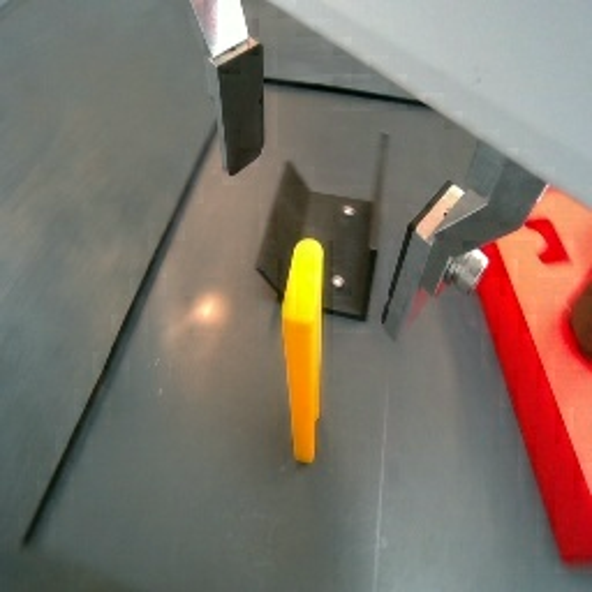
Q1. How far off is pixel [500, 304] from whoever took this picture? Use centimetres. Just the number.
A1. 31.5

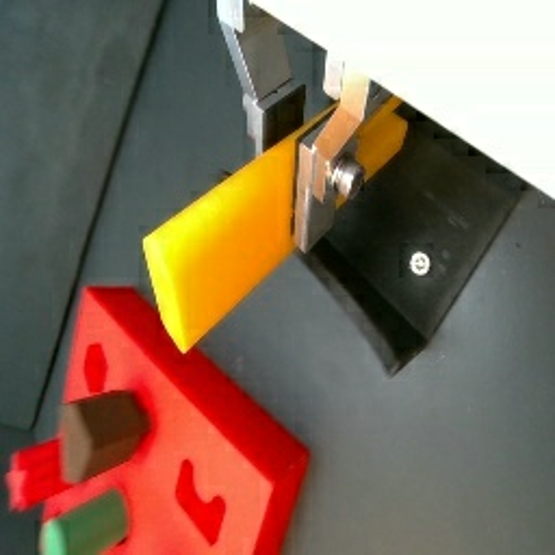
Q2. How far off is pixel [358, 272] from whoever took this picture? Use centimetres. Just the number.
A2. 21.2

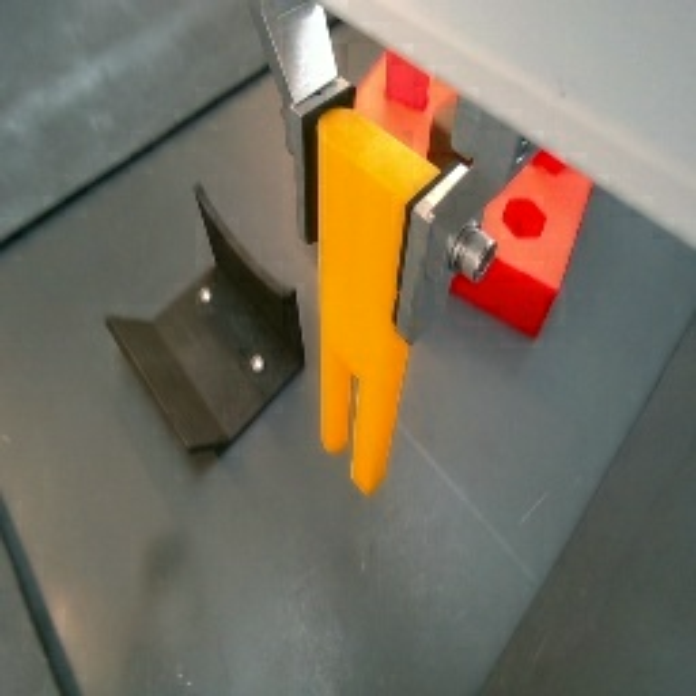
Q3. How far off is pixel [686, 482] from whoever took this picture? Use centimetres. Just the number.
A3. 26.2

